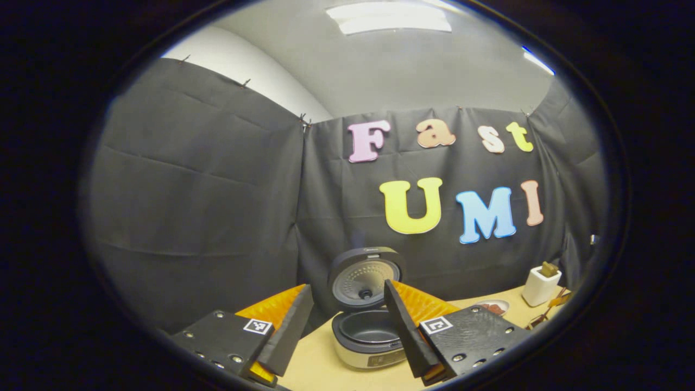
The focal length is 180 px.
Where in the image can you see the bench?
(315,364)

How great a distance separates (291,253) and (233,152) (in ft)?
2.461

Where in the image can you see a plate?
(495, 307)

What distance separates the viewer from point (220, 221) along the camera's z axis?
0.624 metres

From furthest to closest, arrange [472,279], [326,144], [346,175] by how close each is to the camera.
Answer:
1. [326,144]
2. [346,175]
3. [472,279]

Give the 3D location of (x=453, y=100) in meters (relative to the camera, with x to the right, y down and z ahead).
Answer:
(1.700, -1.766, 1.981)

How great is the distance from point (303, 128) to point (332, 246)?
3.617 ft

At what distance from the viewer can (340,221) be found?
39.58 inches

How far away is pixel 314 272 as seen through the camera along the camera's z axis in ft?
3.157

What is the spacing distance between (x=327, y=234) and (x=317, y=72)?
2.480 meters

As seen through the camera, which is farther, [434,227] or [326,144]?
[326,144]

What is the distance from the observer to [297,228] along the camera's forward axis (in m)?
1.087

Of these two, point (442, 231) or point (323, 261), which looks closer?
point (442, 231)

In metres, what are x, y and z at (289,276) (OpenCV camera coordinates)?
(-0.356, 0.545, 0.906)

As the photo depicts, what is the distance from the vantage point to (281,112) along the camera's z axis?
3.724ft

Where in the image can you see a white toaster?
[540,285]

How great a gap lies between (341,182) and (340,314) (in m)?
0.836

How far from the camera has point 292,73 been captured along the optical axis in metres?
1.810

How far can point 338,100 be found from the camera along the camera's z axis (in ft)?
8.568

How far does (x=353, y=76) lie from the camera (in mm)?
1976
